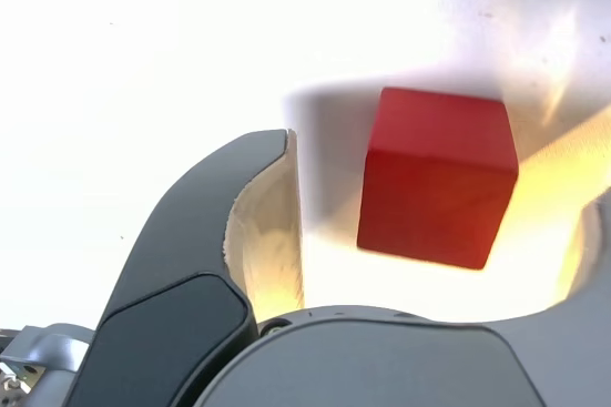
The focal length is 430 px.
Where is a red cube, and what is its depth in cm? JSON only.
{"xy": [443, 161], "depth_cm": 11.1}
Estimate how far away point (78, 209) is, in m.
0.240
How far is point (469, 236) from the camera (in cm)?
12.2
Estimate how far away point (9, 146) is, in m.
0.223
